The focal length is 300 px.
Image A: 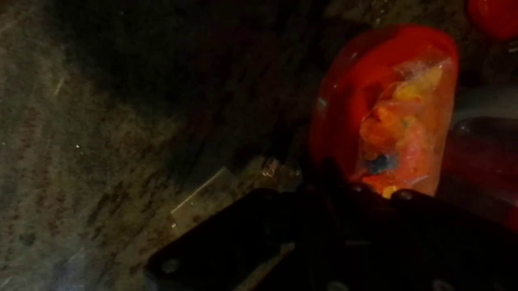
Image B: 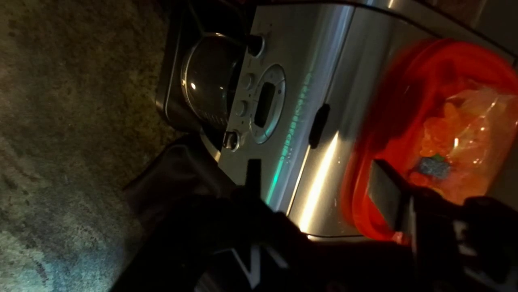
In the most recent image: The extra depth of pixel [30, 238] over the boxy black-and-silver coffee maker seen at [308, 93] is 238 mm.
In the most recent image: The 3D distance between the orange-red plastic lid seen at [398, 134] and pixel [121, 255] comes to 514 mm.
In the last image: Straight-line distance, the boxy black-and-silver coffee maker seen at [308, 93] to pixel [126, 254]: 488 mm.
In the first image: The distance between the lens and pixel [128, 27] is 215 mm.
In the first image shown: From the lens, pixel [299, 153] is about 353 mm away.
